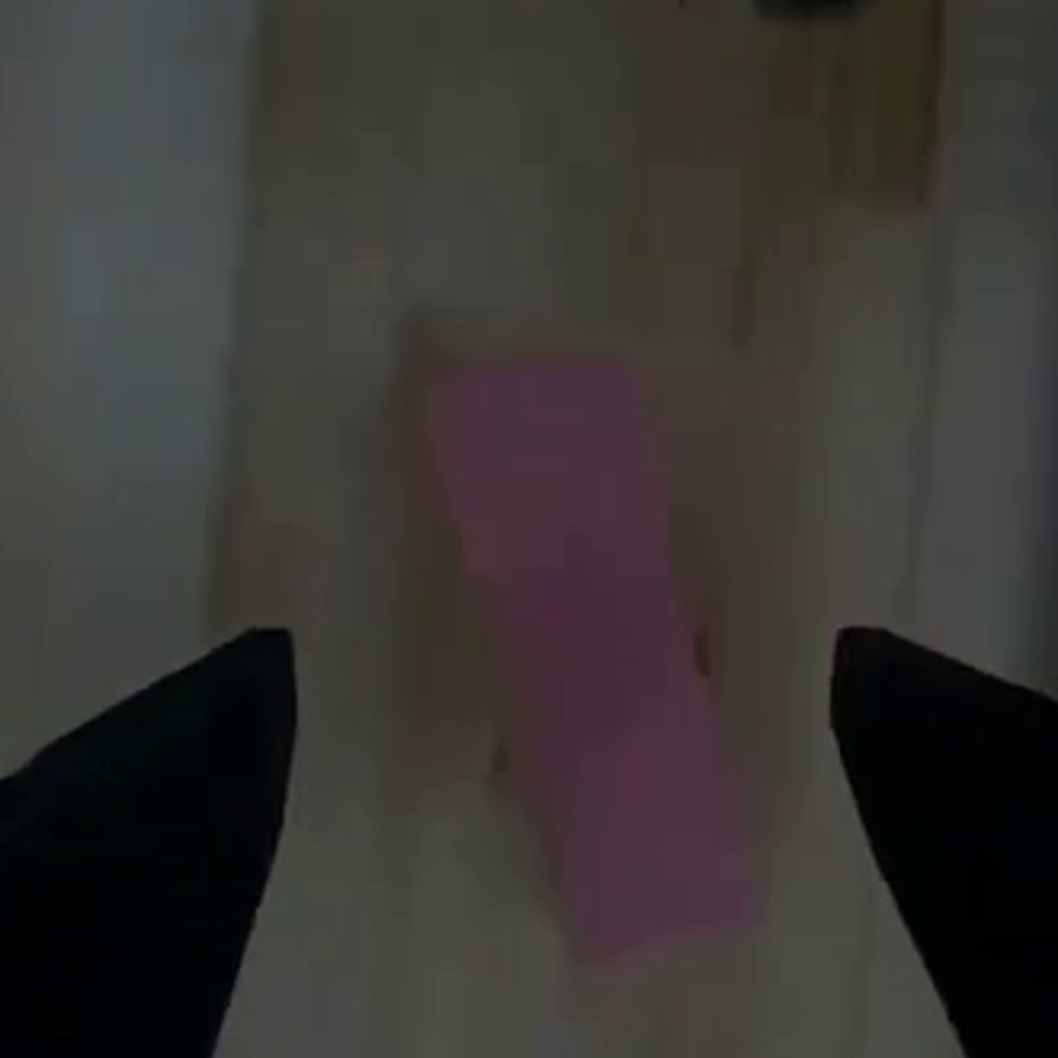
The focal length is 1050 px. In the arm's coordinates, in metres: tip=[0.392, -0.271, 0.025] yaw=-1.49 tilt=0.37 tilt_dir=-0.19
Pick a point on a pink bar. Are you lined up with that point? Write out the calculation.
Pink bar: pixel (581, 662)
Spot straight below the gripper: (537, 636)
Error right in the image: about 0.006 m
Error up in the image: about -0.003 m
Image right, in the arm's axes = (cos(yaw), sin(yaw)) = (cos(-1.49), sin(-1.49)) = (0.081, -0.997)
Image up, in the arm's axes = (-sin(yaw), cos(yaw)) = (0.997, 0.081)
Move = error right * image right + error up * image up = 0.006 * (0.081, -0.997) + (-0.003) * (0.997, 0.081) = (-0.003, -0.006) m
Goal = tip + move = (0.392, -0.271) + (-0.003, -0.006) = (0.389, -0.277) m
Length of the move = sqrt((-0.003)^2 + (-0.006)^2) = 0.007 m
Lined up (within 0.02 m)? 0.007 < 0.02, so yes
